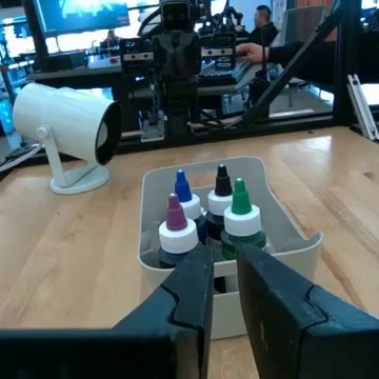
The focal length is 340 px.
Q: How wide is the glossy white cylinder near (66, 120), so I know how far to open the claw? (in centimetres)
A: 15.7
